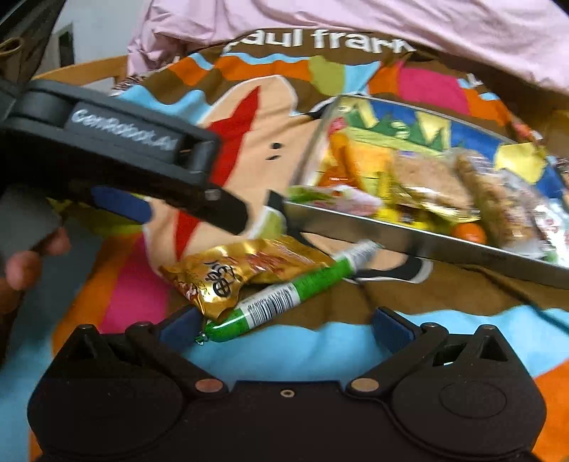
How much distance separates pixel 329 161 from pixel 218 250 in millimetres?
175

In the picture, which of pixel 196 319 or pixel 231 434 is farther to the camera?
pixel 196 319

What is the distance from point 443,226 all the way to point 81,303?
0.28 metres

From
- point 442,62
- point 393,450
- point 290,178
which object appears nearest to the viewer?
point 393,450

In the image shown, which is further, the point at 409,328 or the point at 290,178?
the point at 290,178

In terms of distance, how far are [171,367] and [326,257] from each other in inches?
5.53

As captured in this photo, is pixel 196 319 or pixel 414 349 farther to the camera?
pixel 196 319

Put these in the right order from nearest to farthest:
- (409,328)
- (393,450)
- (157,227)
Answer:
(393,450)
(409,328)
(157,227)

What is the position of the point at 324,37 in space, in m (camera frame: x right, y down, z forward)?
(0.071, -0.406, 0.399)

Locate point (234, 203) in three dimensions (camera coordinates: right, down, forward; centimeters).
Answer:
(-2.5, -1.9, 12.0)

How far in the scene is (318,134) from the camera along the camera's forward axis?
29.5 cm

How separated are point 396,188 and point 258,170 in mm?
133

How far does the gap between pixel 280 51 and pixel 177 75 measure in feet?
0.62

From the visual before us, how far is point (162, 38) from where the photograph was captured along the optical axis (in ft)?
1.49

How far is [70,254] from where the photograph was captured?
145 mm

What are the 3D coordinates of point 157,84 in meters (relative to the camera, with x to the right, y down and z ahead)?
(-0.187, -0.229, 0.294)

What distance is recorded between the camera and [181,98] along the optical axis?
30.0cm

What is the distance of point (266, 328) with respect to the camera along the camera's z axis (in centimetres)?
14.8

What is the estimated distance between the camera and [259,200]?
229mm

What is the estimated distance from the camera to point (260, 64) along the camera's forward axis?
14.20 inches

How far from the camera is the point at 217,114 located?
1.021ft

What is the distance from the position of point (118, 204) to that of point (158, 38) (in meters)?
0.59

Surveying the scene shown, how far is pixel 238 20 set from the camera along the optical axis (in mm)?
489
